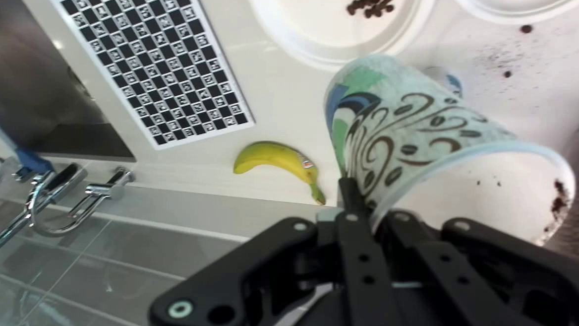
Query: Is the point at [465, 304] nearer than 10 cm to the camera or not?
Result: yes
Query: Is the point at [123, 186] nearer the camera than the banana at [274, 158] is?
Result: no
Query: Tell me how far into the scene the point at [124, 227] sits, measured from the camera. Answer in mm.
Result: 880 mm
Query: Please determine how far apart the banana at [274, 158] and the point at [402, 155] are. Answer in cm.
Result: 49.0 cm
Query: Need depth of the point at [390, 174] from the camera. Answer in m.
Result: 0.129 m
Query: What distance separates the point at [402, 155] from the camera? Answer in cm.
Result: 13.0 cm
